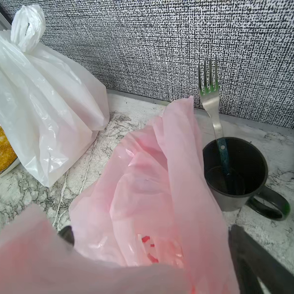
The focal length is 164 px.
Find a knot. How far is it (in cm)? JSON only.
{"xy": [24, 38], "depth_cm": 25.4}
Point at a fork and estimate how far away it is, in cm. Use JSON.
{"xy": [212, 102], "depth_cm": 21.3}
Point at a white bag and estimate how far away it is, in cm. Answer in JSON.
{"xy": [37, 106], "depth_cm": 30.4}
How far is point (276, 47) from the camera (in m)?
0.26
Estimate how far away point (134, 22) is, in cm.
34.3
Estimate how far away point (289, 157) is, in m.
0.30
